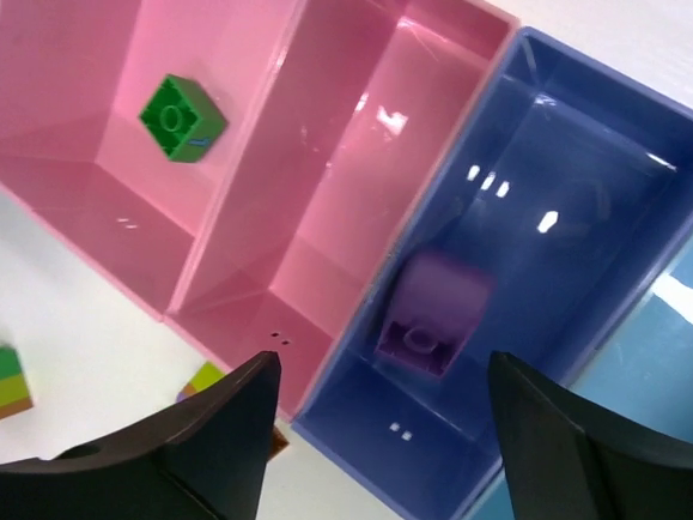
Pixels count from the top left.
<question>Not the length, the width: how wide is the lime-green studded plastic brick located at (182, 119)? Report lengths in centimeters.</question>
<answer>roughly 3.6 cm</answer>
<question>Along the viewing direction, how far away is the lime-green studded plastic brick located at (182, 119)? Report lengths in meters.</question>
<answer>roughly 0.244 m</answer>
